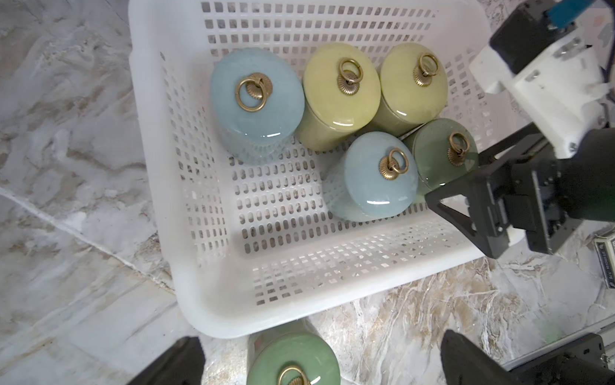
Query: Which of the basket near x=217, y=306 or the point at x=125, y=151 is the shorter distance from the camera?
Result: basket near x=217, y=306
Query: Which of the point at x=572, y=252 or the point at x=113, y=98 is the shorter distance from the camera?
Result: point at x=113, y=98
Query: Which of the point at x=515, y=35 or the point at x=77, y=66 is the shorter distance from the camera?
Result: point at x=515, y=35
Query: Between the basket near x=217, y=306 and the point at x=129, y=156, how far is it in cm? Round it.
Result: 19
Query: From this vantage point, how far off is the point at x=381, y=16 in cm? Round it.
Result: 27
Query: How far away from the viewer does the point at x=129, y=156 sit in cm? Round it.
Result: 27
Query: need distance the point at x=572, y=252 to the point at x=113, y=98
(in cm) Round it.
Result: 70
